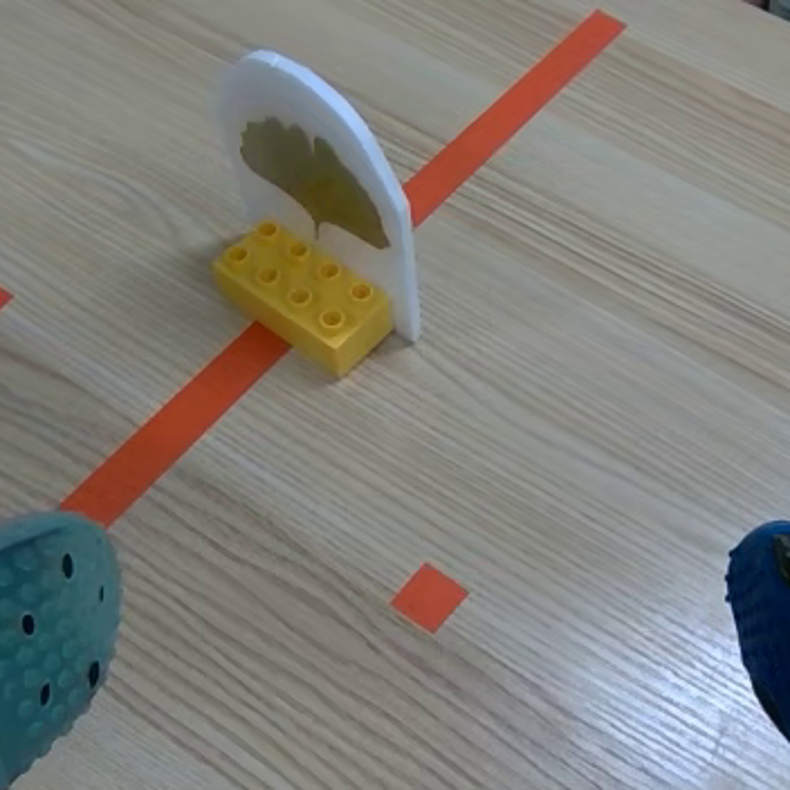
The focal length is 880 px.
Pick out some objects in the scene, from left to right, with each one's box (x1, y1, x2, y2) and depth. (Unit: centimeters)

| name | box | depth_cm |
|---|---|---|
| yellow toy brick | [213, 220, 393, 377] | 32.9 |
| white arched panel | [215, 52, 420, 341] | 30.3 |

